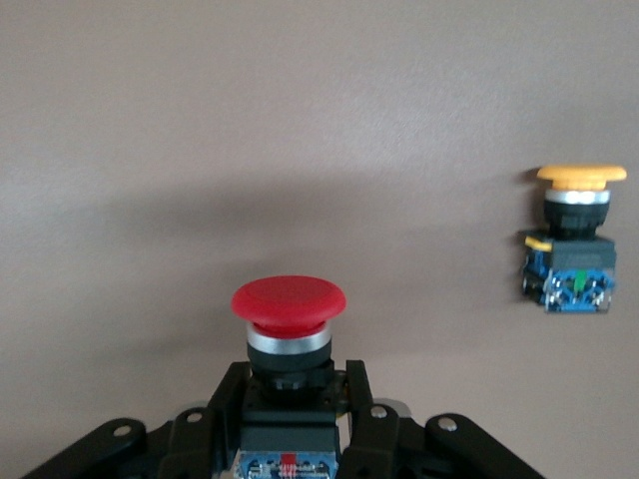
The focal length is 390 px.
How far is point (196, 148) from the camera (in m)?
0.222
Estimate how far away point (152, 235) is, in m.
0.233
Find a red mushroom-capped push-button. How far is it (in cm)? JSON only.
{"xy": [285, 306], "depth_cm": 12.3}
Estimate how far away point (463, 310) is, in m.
0.235
